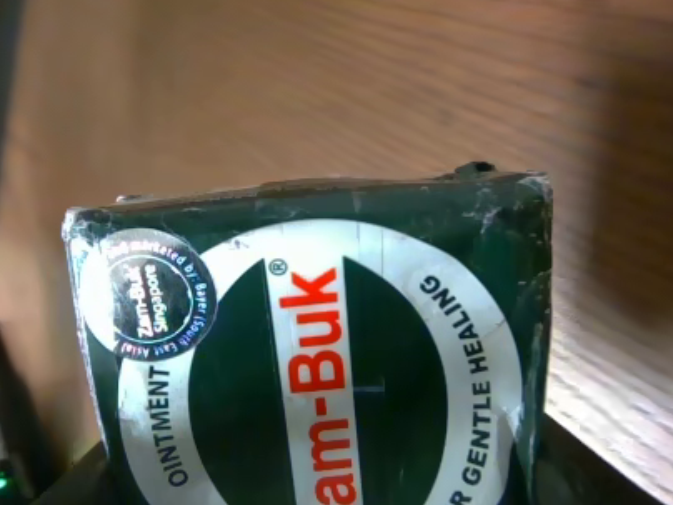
1. Compute the depth of the surface at <643, 65> in camera coordinates. Use inches. No need to be exact. Write numbers in words.
Five inches
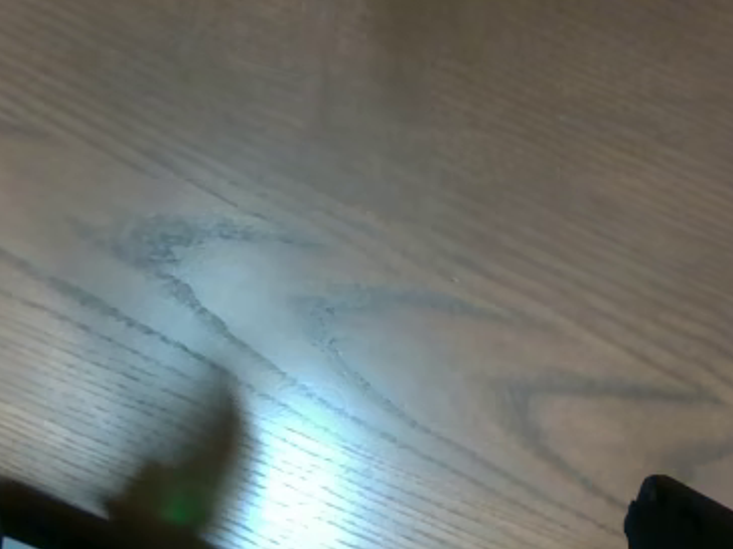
2. Compute the depth of the surface at <37, 1> in camera coordinates. Use inches. No need to be exact. Write numbers in words.
Twelve inches
